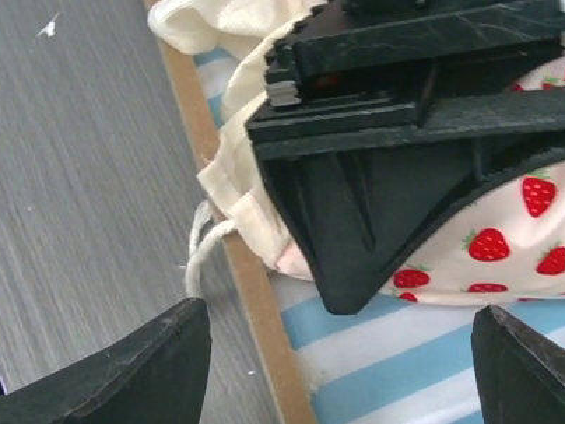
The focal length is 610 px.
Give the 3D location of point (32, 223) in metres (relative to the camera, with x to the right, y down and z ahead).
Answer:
(-0.151, 0.007, 0.388)

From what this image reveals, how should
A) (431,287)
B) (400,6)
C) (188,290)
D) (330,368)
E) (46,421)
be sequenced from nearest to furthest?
(46,421), (400,6), (431,287), (330,368), (188,290)

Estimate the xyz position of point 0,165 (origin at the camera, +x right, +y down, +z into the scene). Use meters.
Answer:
(-0.174, -0.028, 0.400)

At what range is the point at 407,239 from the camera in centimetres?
18.9

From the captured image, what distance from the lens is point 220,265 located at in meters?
0.39

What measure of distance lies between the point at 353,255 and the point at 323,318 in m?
0.09

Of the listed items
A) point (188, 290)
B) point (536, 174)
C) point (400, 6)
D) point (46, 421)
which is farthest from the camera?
point (188, 290)

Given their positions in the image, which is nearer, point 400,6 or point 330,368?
point 400,6

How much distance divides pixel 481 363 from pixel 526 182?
0.12m

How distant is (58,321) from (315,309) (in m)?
0.17

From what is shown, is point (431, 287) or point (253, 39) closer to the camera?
point (431, 287)

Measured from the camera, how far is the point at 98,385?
9.3 centimetres

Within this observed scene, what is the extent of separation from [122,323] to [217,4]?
19.7 cm

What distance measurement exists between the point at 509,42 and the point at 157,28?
0.601 feet

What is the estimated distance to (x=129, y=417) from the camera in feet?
0.32

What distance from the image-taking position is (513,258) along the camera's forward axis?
23.3 cm

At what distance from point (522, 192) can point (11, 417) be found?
195mm

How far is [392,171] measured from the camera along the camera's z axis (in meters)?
0.18

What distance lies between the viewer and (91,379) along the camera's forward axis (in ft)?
0.32

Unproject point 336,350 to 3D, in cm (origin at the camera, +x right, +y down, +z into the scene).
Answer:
(2.5, 6.4, 27.6)

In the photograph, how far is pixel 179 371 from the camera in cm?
12.4

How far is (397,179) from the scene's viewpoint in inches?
7.01

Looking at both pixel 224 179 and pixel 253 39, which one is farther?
pixel 253 39
